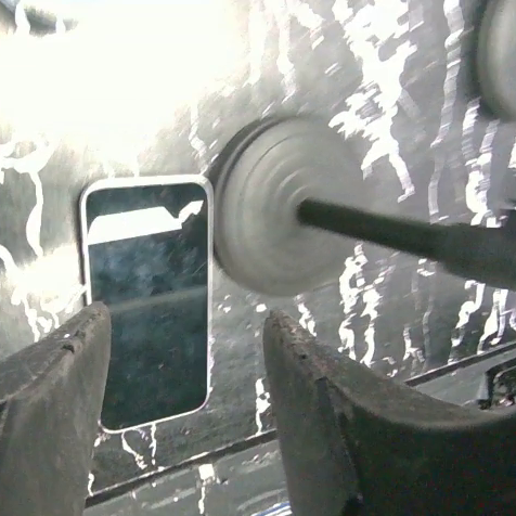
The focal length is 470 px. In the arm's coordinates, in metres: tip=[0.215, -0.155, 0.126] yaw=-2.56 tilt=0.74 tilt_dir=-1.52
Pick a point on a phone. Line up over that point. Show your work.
Phone: pixel (144, 215)
Going straight down, the gripper lands at: (100, 246)
Error right in the picture: about 0.025 m
Error up in the picture: about 0.015 m
Picture right, in the arm's axes = (cos(yaw), sin(yaw)) = (cos(-2.56), sin(-2.56)) = (-0.836, -0.549)
Picture up, in the arm's axes = (-sin(yaw), cos(yaw)) = (0.549, -0.836)
Move = error right * picture right + error up * picture up = 0.025 * (-0.836, -0.549) + 0.015 * (0.549, -0.836) = (-0.013, -0.026) m
Goal = tip + move = (0.215, -0.155) + (-0.013, -0.026) = (0.202, -0.181) m
Distance to move = sqrt((-0.013)^2 + (-0.026)^2) = 0.029 m
Lined up before moving (within 0.02 m)? 0.029 >= 0.02, so no
